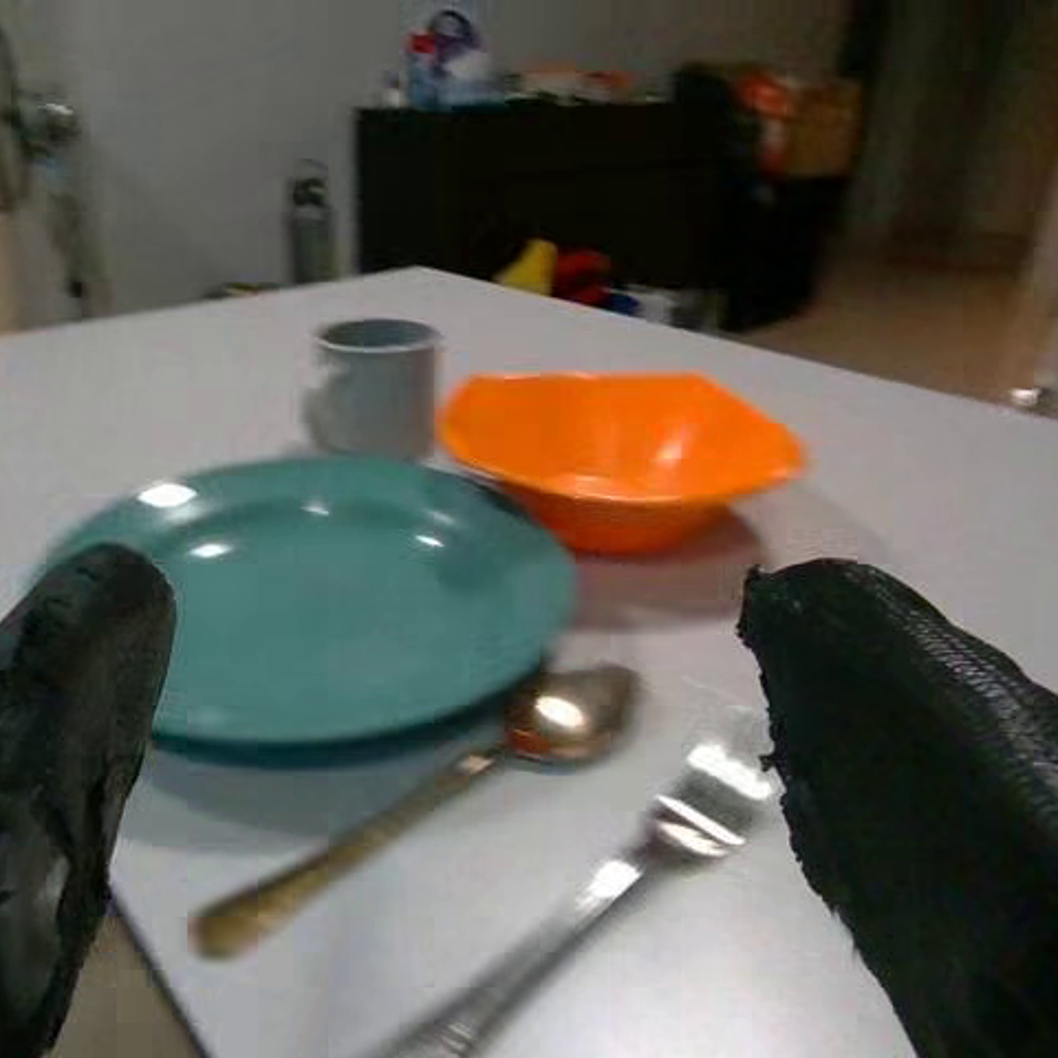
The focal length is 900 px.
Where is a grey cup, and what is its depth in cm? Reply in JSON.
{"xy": [373, 382], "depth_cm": 52.1}
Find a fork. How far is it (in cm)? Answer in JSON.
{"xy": [620, 893], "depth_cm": 27.2}
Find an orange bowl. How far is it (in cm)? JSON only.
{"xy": [620, 452], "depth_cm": 51.9}
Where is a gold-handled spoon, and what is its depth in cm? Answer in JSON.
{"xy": [419, 805], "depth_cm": 30.5}
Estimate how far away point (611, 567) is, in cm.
44.2
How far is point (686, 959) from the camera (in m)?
0.251
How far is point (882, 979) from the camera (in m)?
0.082
